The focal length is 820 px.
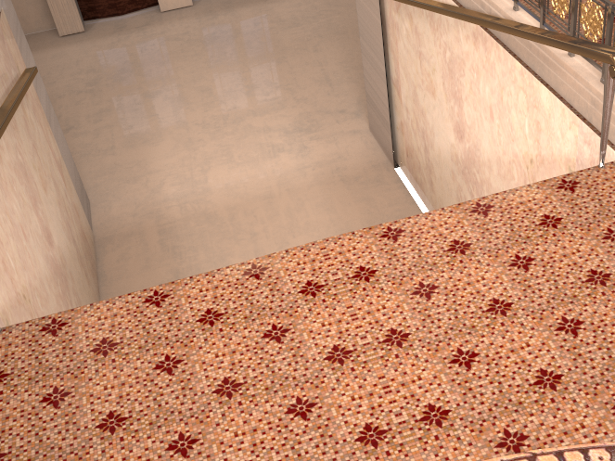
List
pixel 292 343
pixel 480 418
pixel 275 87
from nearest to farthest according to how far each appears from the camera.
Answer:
pixel 480 418 < pixel 292 343 < pixel 275 87

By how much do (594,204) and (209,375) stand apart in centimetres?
243

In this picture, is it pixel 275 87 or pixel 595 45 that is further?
pixel 275 87

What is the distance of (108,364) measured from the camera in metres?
4.25

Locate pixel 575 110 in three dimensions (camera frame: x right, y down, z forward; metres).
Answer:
(1.84, -0.82, 5.56)

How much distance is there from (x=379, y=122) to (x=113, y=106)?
4.65 meters

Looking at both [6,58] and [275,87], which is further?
[275,87]

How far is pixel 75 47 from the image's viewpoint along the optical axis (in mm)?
15175

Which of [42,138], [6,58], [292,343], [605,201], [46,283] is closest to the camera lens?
[292,343]

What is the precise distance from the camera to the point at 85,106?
1329cm

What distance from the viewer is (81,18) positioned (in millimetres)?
15606

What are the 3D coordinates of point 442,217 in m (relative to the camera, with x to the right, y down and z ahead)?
(0.80, -0.08, 4.83)

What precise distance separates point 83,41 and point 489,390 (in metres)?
13.3

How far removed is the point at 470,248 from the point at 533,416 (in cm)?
124

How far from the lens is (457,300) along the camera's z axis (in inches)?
167

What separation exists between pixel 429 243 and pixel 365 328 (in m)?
0.76

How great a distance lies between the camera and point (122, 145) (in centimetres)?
1215

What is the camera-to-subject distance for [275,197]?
1055 cm

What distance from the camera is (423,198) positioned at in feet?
32.6

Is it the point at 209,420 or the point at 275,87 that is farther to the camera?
the point at 275,87

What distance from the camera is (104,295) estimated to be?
373 inches

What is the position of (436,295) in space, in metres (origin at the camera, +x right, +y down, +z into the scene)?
(0.69, 0.35, 4.30)

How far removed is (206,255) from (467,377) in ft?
20.6
